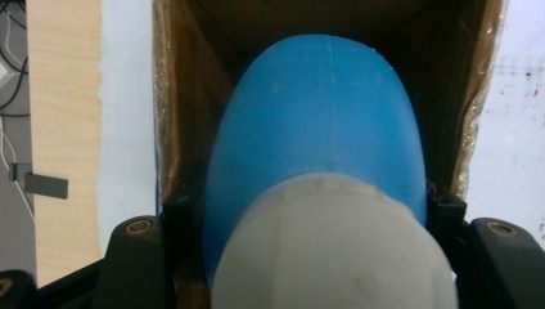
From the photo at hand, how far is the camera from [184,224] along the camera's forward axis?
0.272 ft

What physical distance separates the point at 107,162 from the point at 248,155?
0.795 feet

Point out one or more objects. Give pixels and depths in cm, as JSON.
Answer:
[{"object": "blue bottle", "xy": [321, 121], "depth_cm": 7.8}, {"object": "open blue cardboard box", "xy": [170, 102], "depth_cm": 8.8}, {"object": "pale grey cap", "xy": [334, 251], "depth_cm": 5.6}]

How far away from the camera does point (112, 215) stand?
27.7 cm

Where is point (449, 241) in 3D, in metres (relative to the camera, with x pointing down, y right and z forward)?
(0.026, 0.054, 0.084)

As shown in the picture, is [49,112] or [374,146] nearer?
[374,146]

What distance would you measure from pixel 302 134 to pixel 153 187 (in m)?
0.229

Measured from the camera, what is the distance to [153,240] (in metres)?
0.074

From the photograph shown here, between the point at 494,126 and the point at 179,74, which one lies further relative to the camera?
the point at 494,126

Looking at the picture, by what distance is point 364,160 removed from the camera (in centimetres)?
7.7

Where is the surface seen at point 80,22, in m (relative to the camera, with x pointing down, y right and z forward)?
(-0.124, -0.181, 0.260)

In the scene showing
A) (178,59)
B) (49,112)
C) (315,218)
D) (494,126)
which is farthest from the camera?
(49,112)

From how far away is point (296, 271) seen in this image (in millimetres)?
54

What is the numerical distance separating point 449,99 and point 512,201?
0.228 m

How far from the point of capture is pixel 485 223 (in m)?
0.080

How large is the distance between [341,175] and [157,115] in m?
0.059

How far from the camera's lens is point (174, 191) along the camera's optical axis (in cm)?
8.8

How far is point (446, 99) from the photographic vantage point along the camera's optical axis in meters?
0.096
